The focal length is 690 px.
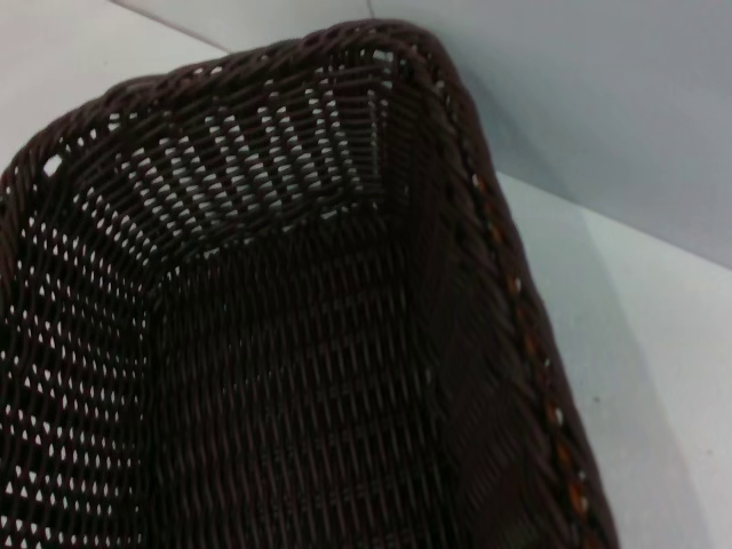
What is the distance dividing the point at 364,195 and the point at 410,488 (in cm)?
16.9

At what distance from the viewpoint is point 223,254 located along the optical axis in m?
0.423

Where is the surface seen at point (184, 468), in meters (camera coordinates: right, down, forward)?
(-0.097, 0.099, 0.358)

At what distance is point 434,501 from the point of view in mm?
317

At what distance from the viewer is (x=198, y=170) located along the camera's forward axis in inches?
14.90

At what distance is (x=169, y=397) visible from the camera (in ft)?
1.254

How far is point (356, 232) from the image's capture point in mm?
406

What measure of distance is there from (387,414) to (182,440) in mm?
111

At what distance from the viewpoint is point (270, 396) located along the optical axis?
1.202 feet

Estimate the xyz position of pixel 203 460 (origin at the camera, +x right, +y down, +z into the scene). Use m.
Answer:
(-0.088, 0.095, 0.357)

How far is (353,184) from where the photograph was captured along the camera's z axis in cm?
39.8

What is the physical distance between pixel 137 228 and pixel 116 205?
0.020m

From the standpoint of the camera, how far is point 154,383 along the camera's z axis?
1.280 feet

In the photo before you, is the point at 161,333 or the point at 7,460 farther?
the point at 161,333

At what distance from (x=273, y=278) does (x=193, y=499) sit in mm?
128

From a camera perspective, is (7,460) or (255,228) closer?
(7,460)

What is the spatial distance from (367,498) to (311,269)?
0.448 feet

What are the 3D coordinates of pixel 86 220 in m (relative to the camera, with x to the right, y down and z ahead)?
(-0.154, -0.030, 0.374)

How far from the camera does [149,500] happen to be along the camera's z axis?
356 millimetres

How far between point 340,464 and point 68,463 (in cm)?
12.8
